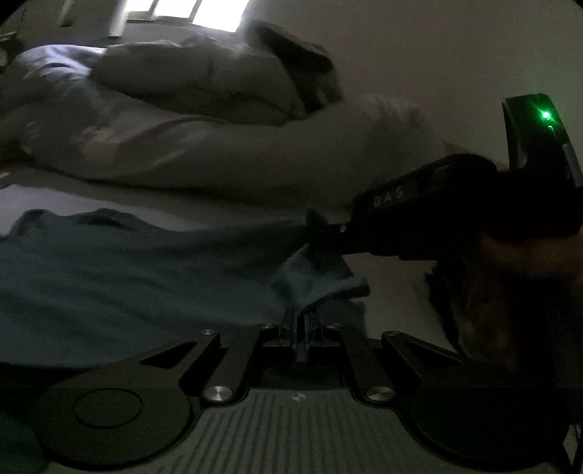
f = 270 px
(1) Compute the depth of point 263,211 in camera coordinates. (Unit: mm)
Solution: 592
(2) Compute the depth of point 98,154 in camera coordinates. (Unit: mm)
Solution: 435
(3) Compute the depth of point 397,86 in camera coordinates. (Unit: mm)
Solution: 1126
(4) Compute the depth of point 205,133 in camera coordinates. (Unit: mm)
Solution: 523
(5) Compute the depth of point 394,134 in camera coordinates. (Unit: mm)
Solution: 749
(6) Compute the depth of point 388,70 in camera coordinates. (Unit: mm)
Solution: 1086
